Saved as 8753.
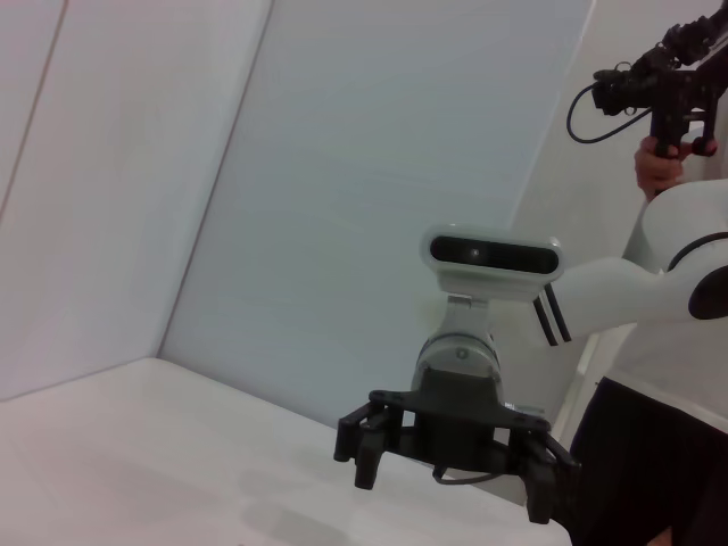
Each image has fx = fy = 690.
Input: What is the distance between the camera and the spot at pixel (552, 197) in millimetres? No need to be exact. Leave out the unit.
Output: 1723
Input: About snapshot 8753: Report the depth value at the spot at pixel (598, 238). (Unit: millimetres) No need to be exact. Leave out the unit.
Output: 1702
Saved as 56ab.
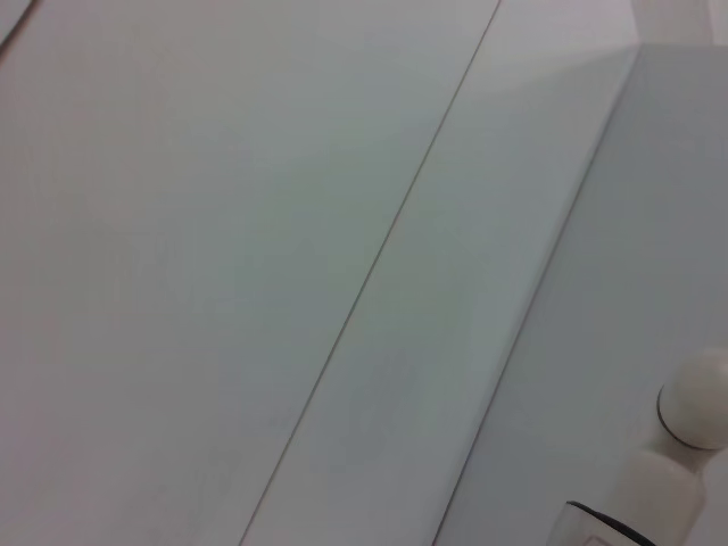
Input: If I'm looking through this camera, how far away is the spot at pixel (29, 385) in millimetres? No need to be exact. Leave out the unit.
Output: 468
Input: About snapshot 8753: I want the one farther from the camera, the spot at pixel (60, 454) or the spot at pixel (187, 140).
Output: spot at pixel (187, 140)
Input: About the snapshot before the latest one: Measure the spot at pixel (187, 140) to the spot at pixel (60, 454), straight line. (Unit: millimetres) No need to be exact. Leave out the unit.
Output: 394
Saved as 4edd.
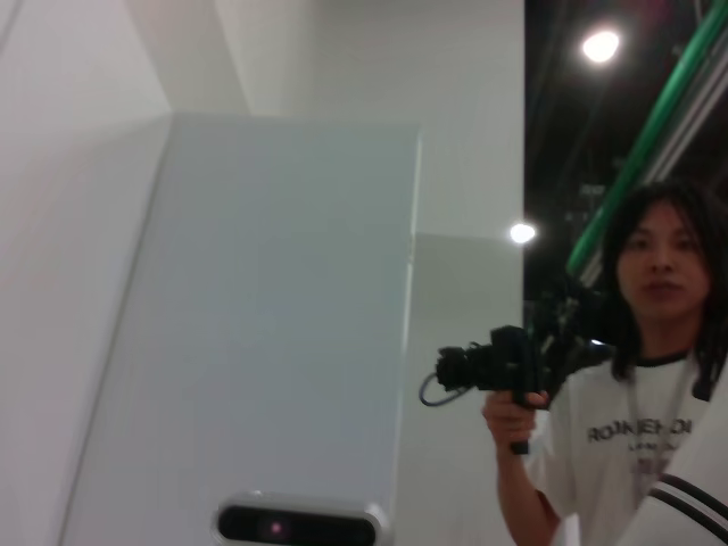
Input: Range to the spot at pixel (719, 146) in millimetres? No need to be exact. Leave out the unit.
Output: 3630
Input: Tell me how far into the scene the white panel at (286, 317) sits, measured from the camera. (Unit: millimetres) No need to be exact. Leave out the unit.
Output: 917
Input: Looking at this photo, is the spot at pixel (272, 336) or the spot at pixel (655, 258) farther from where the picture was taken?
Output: spot at pixel (655, 258)
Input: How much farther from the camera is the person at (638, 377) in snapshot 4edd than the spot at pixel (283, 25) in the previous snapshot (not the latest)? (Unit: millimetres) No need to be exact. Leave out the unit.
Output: 557
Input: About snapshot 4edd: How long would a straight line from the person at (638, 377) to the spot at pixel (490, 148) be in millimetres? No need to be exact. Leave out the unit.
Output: 1193
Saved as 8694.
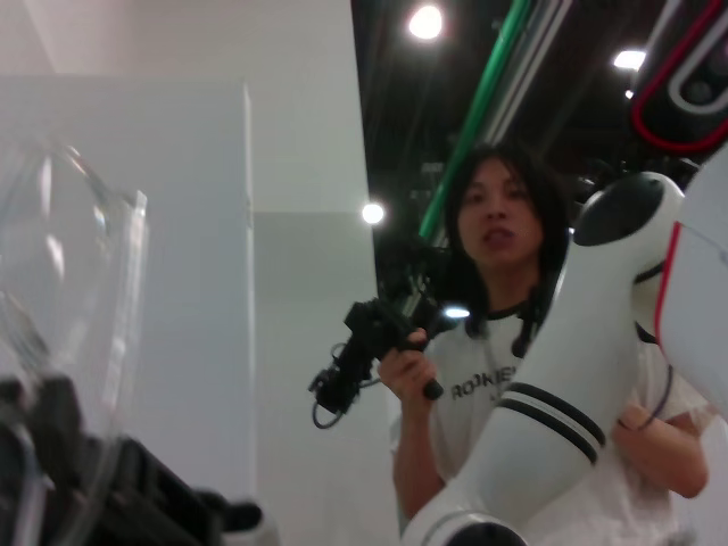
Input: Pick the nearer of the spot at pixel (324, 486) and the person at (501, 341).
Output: person at (501, 341)
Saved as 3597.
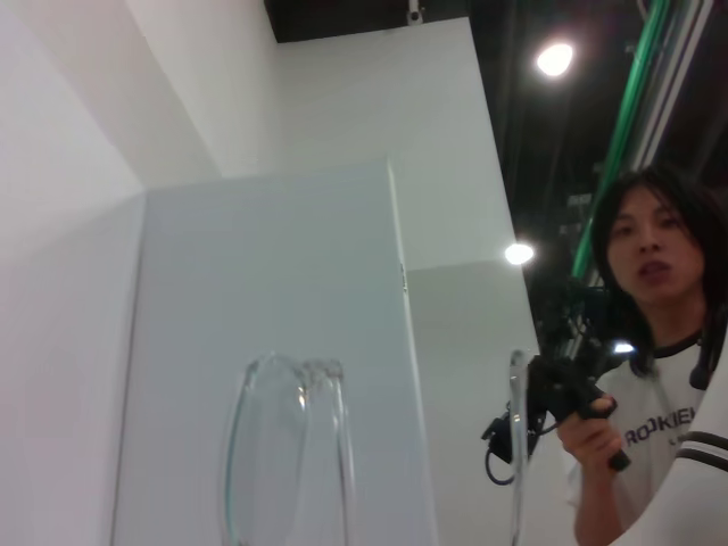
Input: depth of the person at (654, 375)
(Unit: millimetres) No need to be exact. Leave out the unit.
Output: 1120
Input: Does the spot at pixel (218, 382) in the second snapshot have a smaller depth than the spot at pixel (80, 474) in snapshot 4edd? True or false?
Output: True
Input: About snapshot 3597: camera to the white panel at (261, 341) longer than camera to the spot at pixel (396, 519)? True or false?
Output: True
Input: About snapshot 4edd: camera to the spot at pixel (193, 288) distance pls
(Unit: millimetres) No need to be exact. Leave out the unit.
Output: 945
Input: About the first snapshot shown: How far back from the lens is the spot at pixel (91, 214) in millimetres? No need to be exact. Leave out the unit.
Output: 709
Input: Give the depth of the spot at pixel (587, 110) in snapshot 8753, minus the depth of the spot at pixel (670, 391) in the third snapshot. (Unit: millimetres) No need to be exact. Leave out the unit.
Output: 625
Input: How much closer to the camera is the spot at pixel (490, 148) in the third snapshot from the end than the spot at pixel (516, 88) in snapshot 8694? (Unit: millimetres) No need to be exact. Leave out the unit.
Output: 896
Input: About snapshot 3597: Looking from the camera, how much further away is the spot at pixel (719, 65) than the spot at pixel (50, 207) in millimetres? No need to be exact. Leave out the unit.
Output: 2509
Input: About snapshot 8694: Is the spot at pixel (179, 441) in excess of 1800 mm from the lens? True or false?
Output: False
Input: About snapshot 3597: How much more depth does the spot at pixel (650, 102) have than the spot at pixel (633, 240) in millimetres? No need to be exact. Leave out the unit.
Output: 1848
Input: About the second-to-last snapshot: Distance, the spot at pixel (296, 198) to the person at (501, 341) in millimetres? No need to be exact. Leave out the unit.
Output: 990
